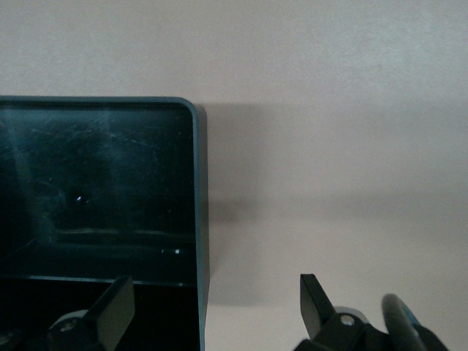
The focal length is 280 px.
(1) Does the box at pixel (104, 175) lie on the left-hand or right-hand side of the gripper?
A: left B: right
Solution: A: left
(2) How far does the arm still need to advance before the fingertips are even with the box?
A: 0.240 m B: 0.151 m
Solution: B: 0.151 m
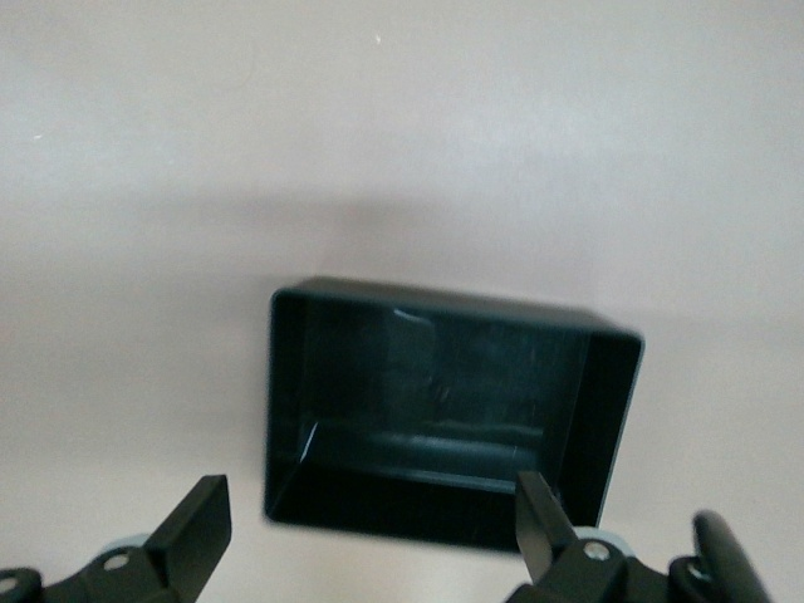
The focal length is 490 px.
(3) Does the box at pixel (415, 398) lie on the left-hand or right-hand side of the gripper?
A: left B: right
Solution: B: right
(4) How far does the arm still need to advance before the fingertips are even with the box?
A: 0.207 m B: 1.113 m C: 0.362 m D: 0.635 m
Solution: C: 0.362 m
